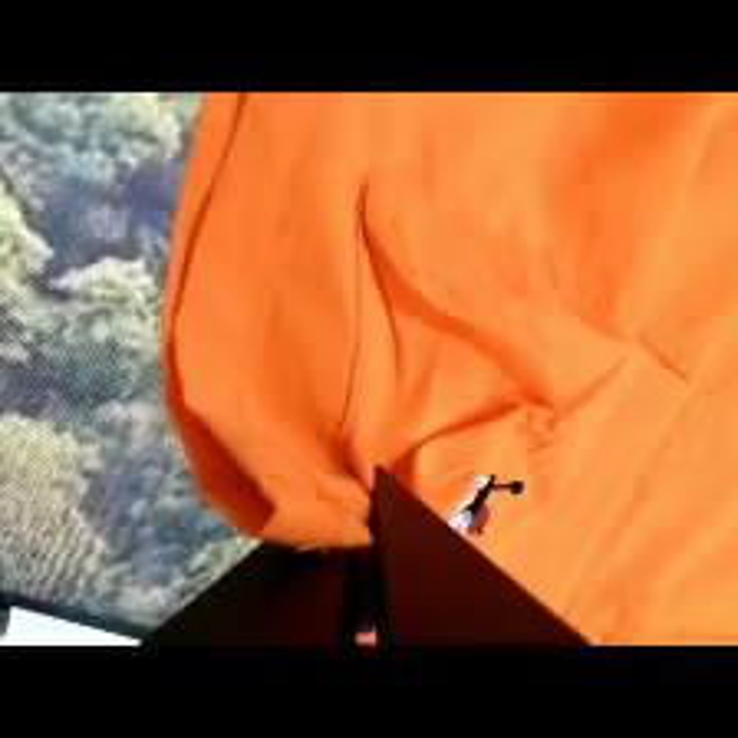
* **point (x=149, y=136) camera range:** 171 millimeters
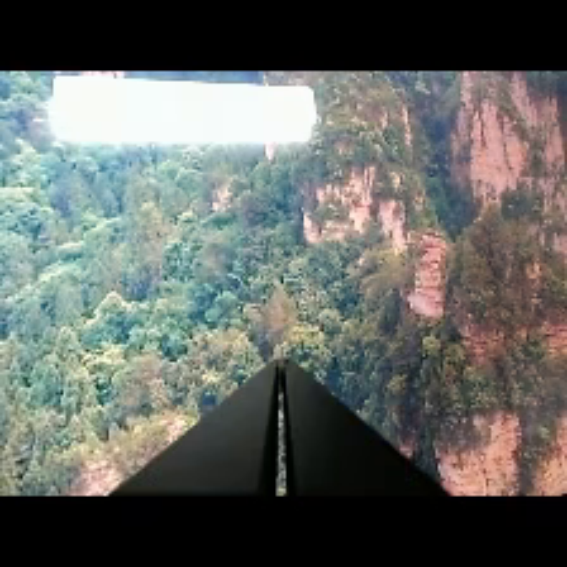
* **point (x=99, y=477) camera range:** 358 millimeters
